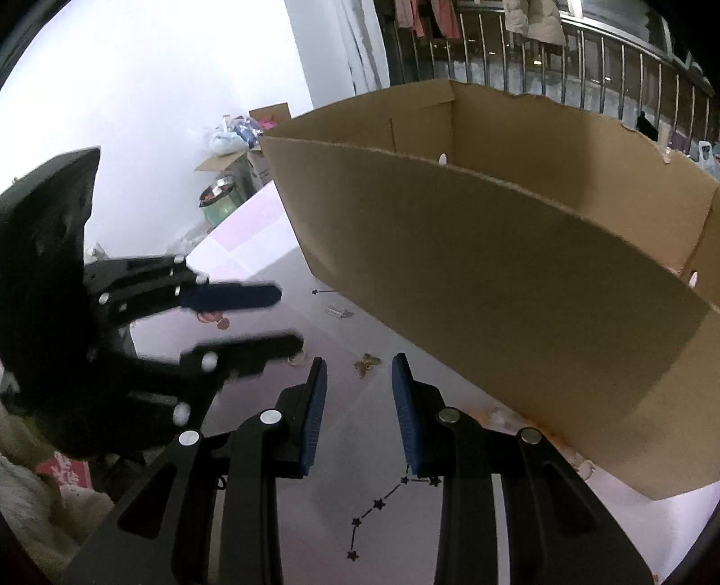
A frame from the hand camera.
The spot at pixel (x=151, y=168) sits 101.0 centimeters from the camera.
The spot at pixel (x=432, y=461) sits 6.4 centimeters from the camera.
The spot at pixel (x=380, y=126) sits 18.5 centimeters from the camera.
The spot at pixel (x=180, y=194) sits 119.9 centimeters from the camera.
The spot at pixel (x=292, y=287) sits 21.3 centimeters from the camera.
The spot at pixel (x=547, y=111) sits 16.3 centimeters from the camera.
